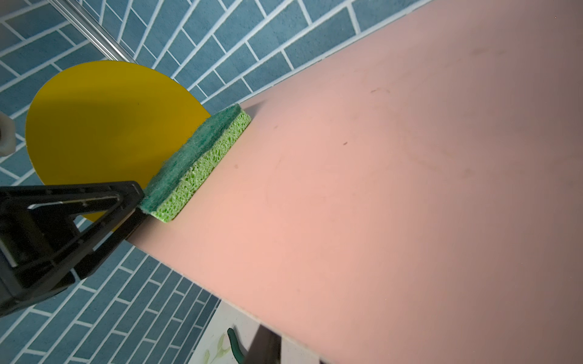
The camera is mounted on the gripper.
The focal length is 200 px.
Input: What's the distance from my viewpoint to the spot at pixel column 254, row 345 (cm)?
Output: Approx. 6.7cm
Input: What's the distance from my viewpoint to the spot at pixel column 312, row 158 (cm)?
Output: Approx. 10.8cm
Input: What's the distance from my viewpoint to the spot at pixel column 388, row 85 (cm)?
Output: Approx. 11.5cm
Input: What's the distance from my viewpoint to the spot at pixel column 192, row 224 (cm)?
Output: Approx. 13.5cm
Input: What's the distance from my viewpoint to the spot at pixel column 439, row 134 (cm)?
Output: Approx. 7.6cm
